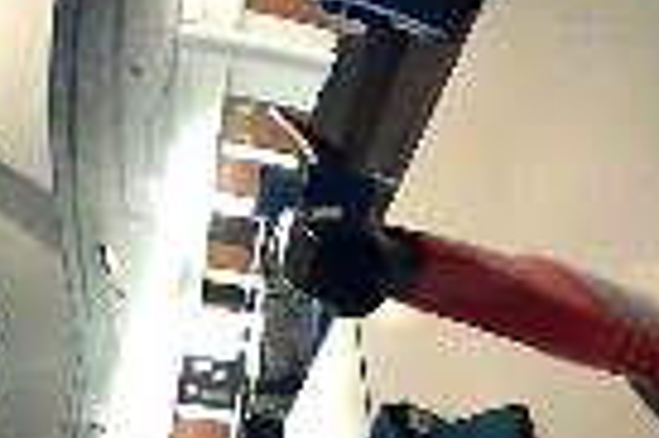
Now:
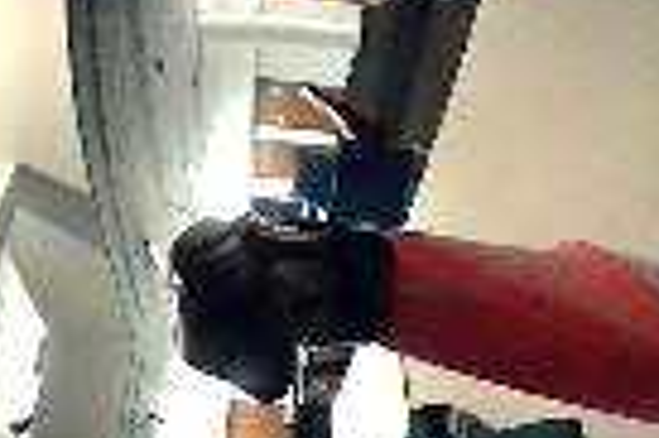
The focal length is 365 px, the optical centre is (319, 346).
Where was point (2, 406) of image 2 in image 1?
out of view
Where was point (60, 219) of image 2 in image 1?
[18, 215]
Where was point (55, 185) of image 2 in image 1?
[18, 179]
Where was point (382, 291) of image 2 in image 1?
[421, 267]
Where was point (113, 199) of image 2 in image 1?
[73, 200]
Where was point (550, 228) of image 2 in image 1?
[504, 254]
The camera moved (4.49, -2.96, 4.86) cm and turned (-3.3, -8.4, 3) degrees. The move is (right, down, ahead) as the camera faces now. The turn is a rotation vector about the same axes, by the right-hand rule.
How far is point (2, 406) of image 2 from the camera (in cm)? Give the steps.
In image 1: out of view, so can't triangulate
Depth by eye ≈ 404.7 cm
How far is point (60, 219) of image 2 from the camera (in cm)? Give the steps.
In image 1: (18, 215)
Lens distortion: too large to triangulate
Depth by eye ≈ 318.7 cm
